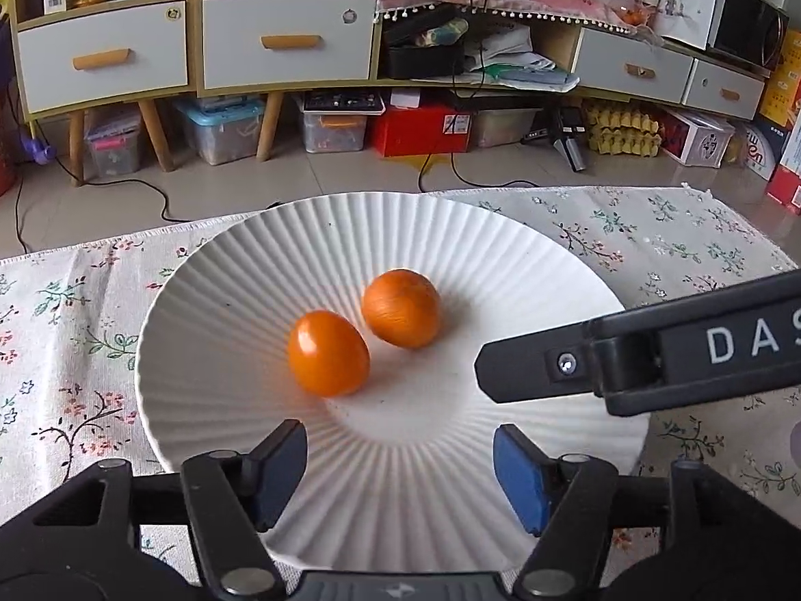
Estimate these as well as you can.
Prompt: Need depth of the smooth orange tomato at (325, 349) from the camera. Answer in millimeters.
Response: 199 millimeters or so.

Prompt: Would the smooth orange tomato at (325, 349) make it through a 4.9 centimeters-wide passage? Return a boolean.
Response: true

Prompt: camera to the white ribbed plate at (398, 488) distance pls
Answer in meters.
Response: Approximately 0.174 meters.

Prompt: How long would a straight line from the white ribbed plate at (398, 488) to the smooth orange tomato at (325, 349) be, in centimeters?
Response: It comes to 6.1 centimeters.

